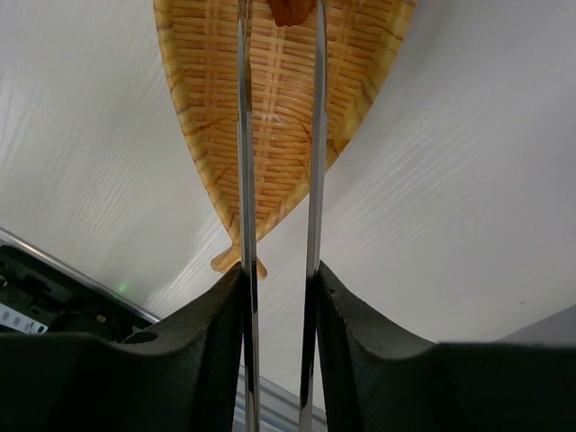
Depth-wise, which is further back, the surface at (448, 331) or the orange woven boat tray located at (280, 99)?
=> the surface at (448, 331)
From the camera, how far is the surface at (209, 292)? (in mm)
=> about 104 mm
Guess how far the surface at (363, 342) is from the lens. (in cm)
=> about 6.8 cm
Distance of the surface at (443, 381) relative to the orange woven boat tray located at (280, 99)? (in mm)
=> about 168 mm
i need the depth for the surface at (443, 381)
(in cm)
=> about 3.2 cm
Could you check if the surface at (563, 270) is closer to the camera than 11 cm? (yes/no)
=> no
